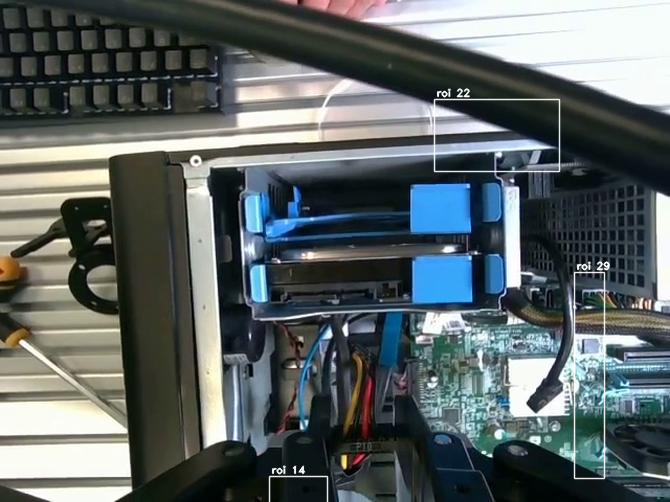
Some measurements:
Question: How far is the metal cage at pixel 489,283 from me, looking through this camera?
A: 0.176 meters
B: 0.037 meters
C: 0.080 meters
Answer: A

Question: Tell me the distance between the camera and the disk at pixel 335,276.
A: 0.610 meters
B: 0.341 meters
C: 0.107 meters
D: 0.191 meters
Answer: D

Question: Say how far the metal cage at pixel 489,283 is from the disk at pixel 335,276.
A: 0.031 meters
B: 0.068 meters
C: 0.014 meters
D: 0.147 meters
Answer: B

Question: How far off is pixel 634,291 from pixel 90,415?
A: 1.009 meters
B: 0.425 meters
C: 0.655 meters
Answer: B

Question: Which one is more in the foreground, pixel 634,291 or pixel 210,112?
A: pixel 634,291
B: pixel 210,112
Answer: A

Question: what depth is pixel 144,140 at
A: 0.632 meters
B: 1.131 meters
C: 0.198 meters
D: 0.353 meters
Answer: D

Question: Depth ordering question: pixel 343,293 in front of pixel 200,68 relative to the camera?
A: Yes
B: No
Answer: A

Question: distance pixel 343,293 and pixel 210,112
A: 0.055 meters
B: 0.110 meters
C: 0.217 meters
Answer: C

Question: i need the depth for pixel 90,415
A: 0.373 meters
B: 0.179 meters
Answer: A

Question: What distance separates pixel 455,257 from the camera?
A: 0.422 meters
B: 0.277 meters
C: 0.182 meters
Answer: C

